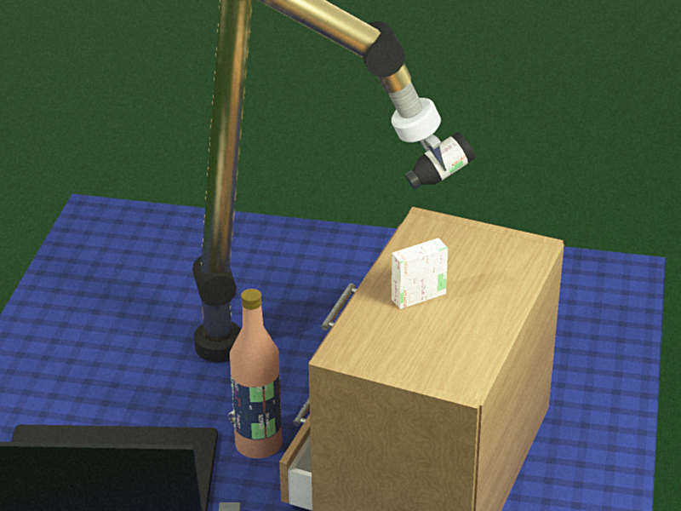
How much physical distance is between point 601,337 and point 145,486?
2.929 ft

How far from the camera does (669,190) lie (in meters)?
4.346

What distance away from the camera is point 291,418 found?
8.575 ft

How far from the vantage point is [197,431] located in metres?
2.573

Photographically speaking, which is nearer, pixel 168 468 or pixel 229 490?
pixel 168 468

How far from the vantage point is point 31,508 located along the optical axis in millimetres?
2372

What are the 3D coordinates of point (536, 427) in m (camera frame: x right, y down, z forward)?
(0.318, 0.279, 2.569)

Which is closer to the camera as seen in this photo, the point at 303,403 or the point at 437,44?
the point at 303,403

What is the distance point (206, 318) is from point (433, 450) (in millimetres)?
630

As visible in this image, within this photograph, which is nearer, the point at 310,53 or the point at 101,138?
the point at 101,138

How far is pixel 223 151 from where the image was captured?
2.502 meters

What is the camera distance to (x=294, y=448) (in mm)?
2406

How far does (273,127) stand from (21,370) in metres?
2.024

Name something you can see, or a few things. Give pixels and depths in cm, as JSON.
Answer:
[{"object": "box", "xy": [419, 273], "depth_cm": 228.7}, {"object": "laptop", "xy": [106, 468], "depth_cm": 229.3}]

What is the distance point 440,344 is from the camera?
2.242 meters

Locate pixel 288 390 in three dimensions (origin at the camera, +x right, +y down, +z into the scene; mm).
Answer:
(-88, 227, 2670)

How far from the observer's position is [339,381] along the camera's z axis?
7.234ft

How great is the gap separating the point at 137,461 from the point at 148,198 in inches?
83.44
